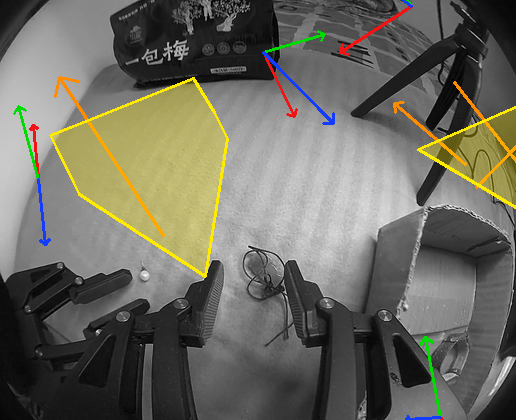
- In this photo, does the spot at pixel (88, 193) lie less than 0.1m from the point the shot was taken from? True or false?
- false
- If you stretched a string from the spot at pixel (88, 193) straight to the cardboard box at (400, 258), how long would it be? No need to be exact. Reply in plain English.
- The straight-line distance between the spot at pixel (88, 193) and the cardboard box at (400, 258) is 0.32m.
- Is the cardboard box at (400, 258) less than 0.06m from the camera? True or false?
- false
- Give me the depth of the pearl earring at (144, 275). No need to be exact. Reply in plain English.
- The z-distance from the camera to the pearl earring at (144, 275) is 0.15m.
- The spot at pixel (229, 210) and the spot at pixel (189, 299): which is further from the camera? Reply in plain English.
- Out of the spot at pixel (229, 210) and the spot at pixel (189, 299), the one further from the camera is the spot at pixel (229, 210).
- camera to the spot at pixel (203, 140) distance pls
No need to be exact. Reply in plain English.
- From the viewpoint of this photo, the spot at pixel (203, 140) is 0.19m away.
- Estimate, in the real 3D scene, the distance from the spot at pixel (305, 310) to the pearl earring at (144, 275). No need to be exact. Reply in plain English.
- Straight-line distance, the spot at pixel (305, 310) to the pearl earring at (144, 275): 0.14m.
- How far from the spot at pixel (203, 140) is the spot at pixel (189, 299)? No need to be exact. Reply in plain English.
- Straight-line distance, the spot at pixel (189, 299) to the spot at pixel (203, 140): 0.16m.
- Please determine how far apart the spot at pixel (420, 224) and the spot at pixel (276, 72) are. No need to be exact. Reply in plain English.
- The real-world distance between the spot at pixel (420, 224) and the spot at pixel (276, 72) is approximately 0.25m.
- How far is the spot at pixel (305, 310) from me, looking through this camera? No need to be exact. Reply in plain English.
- The photo places the spot at pixel (305, 310) at a depth of 0.07m.
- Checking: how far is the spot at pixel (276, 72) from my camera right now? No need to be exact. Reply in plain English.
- The spot at pixel (276, 72) sits 0.22m from the camera.
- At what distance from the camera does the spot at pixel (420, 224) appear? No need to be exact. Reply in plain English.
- The range from the camera to the spot at pixel (420, 224) is 0.08m.
